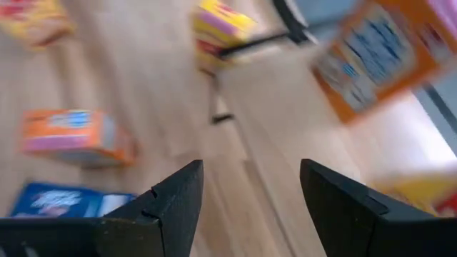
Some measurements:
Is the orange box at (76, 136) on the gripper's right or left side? Left
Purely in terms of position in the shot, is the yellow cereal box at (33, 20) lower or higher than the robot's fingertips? Higher
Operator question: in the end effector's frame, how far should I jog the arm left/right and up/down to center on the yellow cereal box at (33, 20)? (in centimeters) Left: 30.9 cm, up: 8.7 cm
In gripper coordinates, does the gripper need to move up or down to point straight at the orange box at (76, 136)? Down
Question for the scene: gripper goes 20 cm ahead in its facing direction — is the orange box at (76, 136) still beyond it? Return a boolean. False
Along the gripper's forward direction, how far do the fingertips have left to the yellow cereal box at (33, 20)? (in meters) 0.282 m
